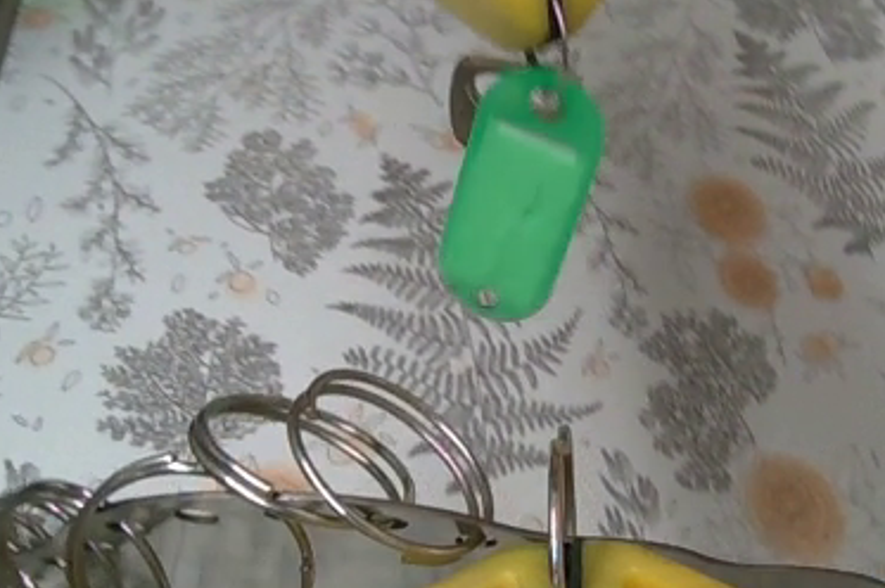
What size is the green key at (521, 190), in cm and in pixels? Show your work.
True size ≈ 4.5 cm
Opposite edges: (484, 314), (557, 71)
Size in the image = √((557 - 484)² + (314 - 71)²) = 254 px
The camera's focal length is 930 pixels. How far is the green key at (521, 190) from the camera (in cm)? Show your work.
Distance = focal length × true size / size in the image = 930 × 4.5 / 254 = 16.5 cm
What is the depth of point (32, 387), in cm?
31.1
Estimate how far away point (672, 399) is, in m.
0.37
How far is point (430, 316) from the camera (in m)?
0.37
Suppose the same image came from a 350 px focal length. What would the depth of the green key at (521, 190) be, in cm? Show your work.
Distance = focal length × true size / size in the image = 350 × 4.5 / 254 = 6.2 cm
